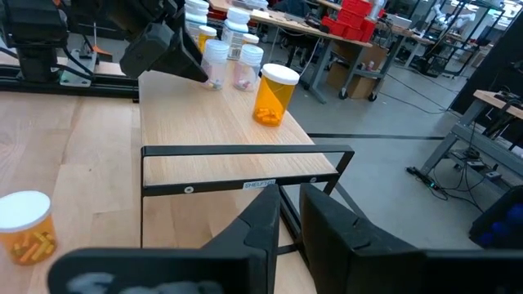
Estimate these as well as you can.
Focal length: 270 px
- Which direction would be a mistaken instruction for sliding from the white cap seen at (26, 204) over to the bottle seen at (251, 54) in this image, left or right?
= left
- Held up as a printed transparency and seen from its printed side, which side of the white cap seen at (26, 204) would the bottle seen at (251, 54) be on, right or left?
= right
